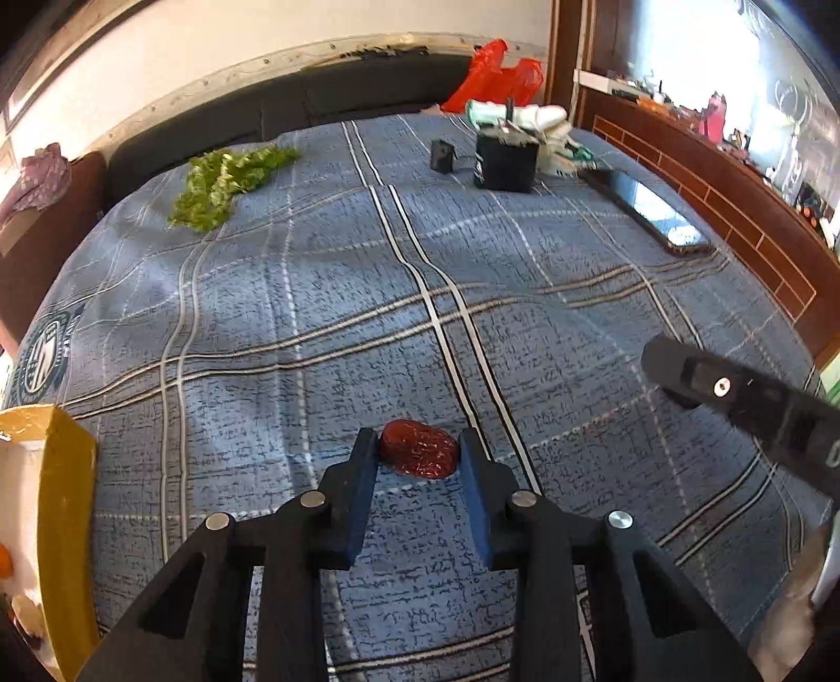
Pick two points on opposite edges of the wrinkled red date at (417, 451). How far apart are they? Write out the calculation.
Real size ≈ 2.0 cm
Opposite edges: (411, 475), (426, 424)
Size in the image = √((426 − 411)² + (475 − 424)²) = 53 px
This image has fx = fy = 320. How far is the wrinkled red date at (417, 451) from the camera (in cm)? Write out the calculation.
Depth = focal length × real size ÷ size in the image = 320 × 2.0 ÷ 53 = 12.1 cm
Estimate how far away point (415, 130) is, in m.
0.359
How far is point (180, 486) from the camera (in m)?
0.110
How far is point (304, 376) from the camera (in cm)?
14.4
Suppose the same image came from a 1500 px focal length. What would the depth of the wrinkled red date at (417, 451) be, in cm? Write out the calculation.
Depth = focal length × real size ÷ size in the image = 1500 × 2.0 ÷ 53 = 56.6 cm
